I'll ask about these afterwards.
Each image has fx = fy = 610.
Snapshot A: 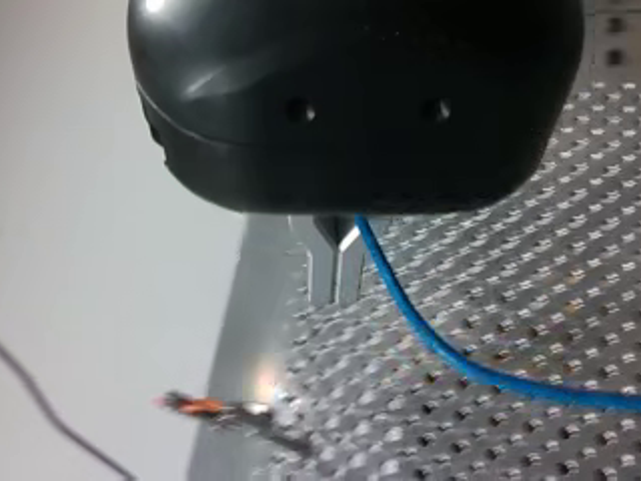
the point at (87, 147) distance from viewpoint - 0.557 m
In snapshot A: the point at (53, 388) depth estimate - 0.454 m
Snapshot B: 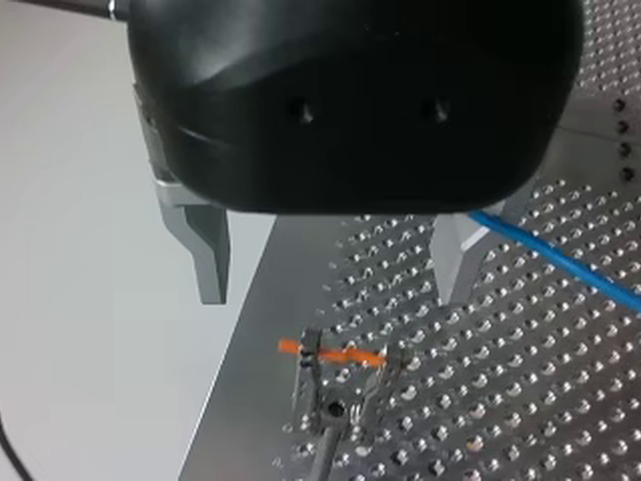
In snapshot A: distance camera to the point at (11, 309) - 0.495 m
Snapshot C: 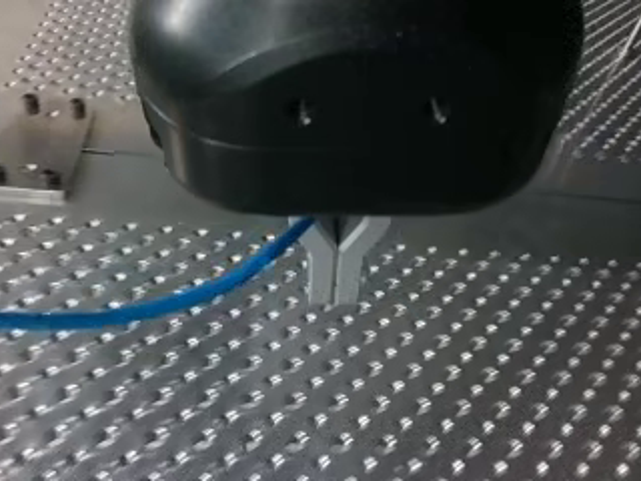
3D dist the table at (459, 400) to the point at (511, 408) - 0.026 m
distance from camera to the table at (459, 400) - 0.295 m
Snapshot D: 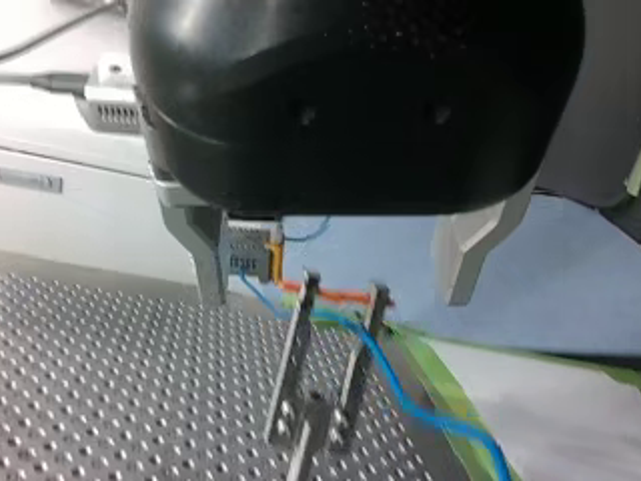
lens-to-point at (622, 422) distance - 0.616 m
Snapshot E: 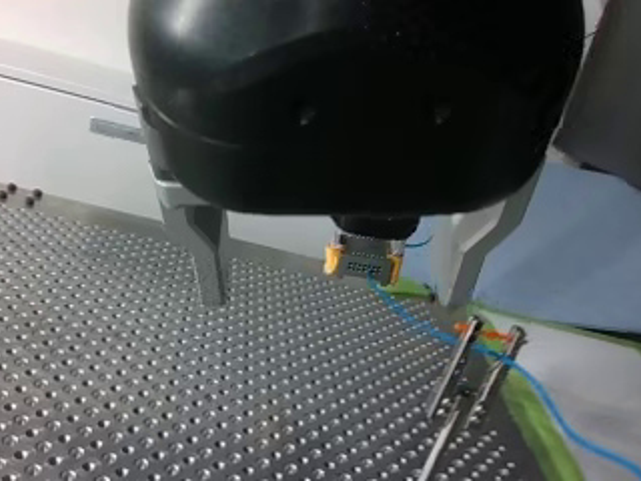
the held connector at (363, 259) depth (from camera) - 0.515 m
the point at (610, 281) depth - 0.957 m
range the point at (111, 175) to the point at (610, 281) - 0.896 m
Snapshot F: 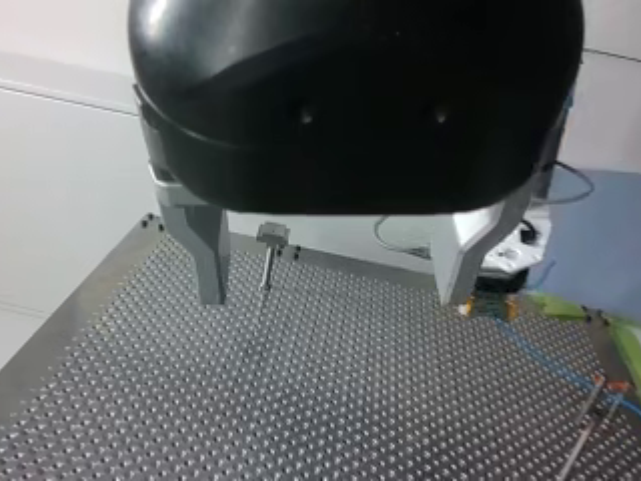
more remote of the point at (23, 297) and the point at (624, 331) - the point at (23, 297)
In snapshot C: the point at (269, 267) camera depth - 0.338 m
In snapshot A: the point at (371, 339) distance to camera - 0.411 m
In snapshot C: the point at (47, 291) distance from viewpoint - 0.297 m
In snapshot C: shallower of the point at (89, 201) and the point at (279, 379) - the point at (279, 379)
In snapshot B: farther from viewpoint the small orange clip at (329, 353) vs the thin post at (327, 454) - the thin post
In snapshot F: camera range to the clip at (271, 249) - 0.903 m
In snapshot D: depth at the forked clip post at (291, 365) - 0.207 m
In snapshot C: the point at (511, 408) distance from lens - 0.298 m
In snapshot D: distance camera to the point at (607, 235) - 1.055 m
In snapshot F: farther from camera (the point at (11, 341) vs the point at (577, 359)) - the point at (11, 341)
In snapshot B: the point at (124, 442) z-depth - 0.330 m
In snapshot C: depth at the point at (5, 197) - 0.340 m
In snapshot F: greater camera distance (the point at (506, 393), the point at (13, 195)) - the point at (13, 195)
